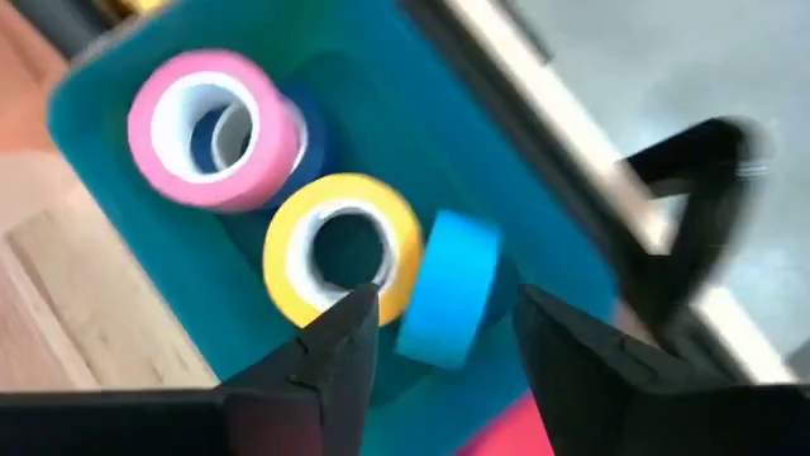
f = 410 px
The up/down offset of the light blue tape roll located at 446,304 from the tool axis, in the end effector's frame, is 20 mm down.
